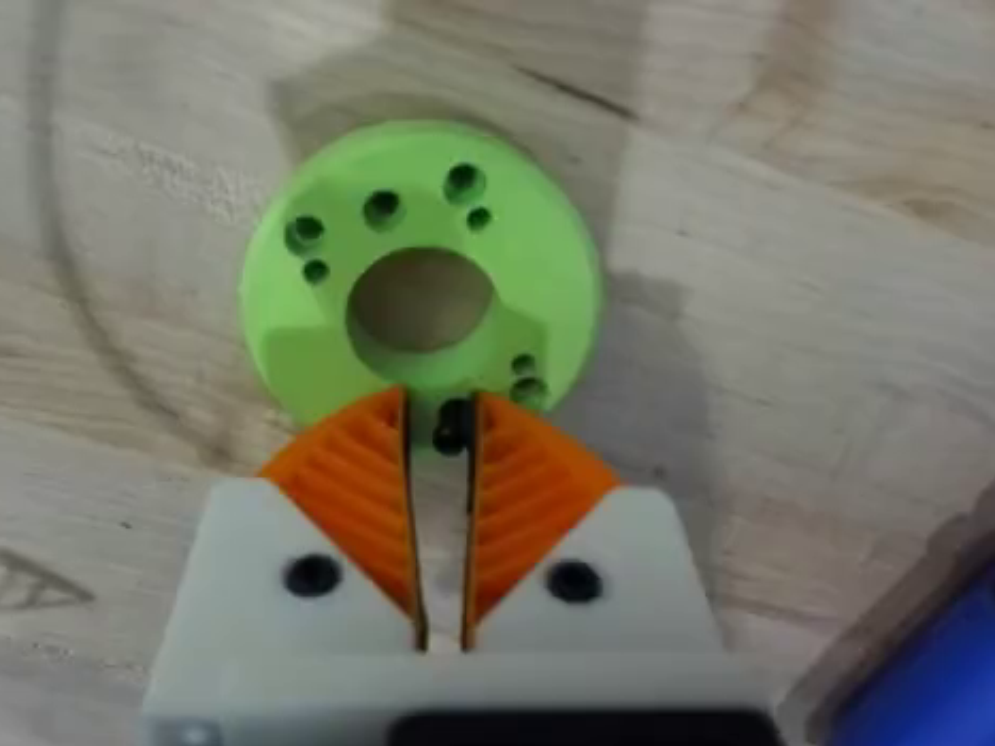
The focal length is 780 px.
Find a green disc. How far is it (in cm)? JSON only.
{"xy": [418, 184], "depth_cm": 17.3}
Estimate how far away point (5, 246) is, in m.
0.199
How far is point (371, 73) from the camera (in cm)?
18.1
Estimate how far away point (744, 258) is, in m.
0.206
